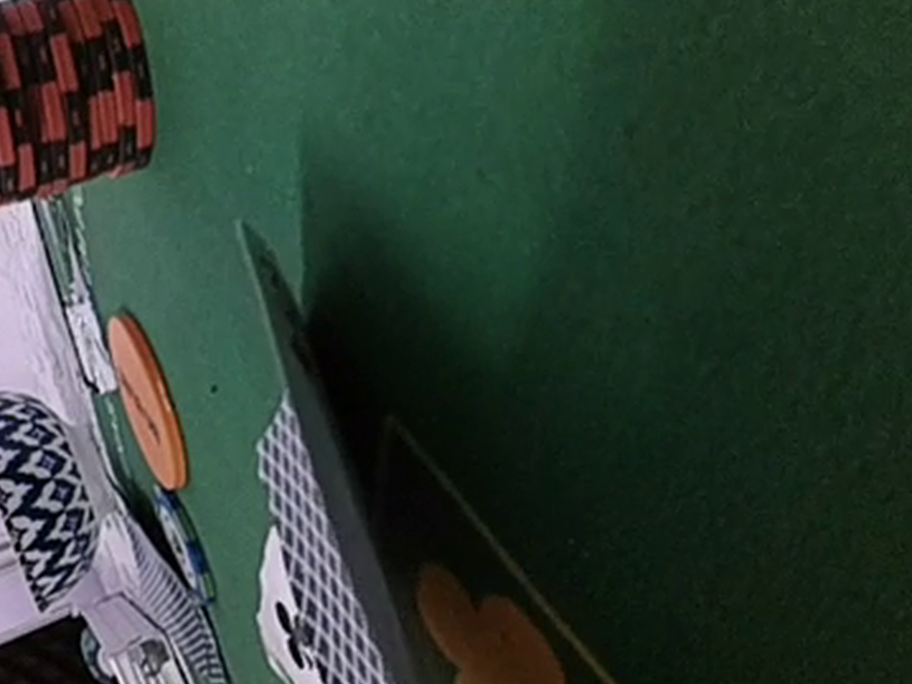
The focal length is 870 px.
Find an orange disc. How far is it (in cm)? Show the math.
Position in the image: (148, 400)
Edge pixels: (119, 315), (176, 489)
Size in pixels = sqrt((176 - 119)^2 + (489 - 315)^2) = 183 px
True size ≈ 4.7 cm
Distance from the camera = focal length * true size / size in pixels = 870 * 4.7 / 183 = 22.3 cm
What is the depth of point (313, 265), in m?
0.108
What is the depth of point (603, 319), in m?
0.066
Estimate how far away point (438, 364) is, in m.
0.089
